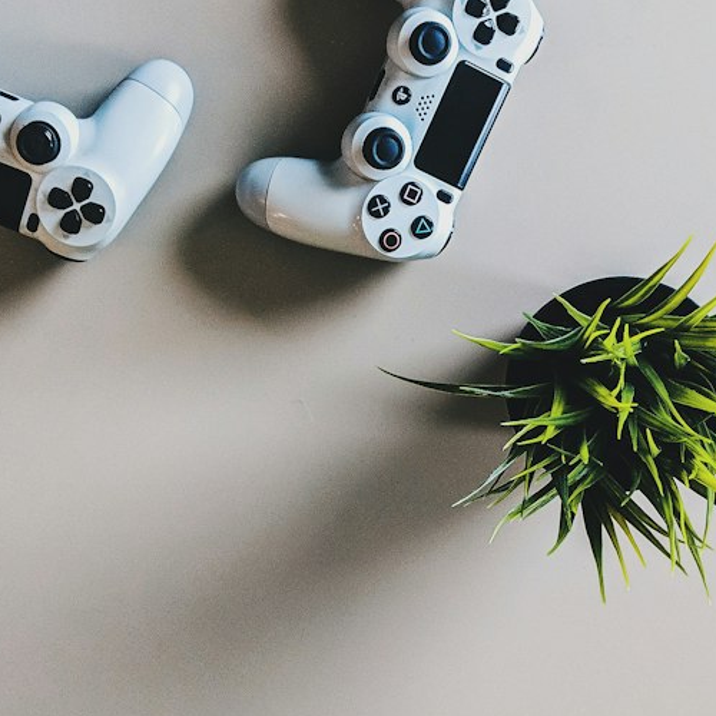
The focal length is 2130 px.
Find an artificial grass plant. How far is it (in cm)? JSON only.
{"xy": [655, 417], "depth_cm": 91.0}
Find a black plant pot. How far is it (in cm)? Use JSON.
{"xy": [544, 367], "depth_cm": 96.4}
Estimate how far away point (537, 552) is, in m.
1.019
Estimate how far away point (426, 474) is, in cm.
101.2
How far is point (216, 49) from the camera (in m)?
0.990
